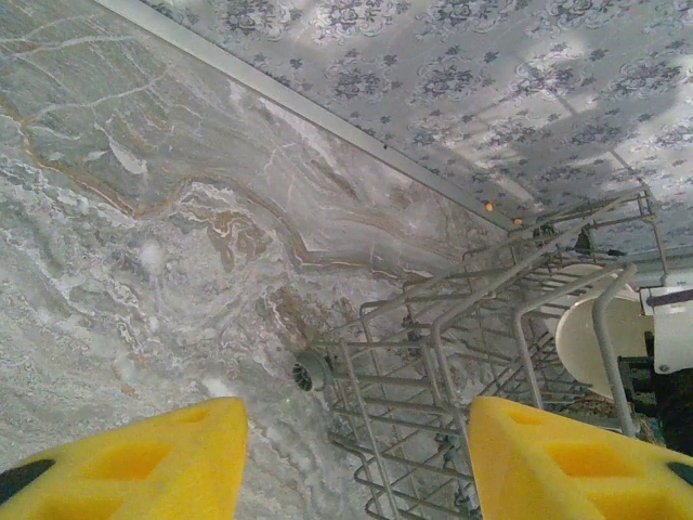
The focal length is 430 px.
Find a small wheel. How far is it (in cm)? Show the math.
Pixel: (311, 373)
Edge pixels: (312, 351), (312, 389)
Size in pixels = 389 - 351 = 38 px
Real size ≈ 2.9 cm
Distance = focal length × real size / size in pixels = 430 × 2.9 / 38 = 32.8 cm
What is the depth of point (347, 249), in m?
0.415
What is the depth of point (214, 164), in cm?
33.9
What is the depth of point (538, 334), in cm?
61.6
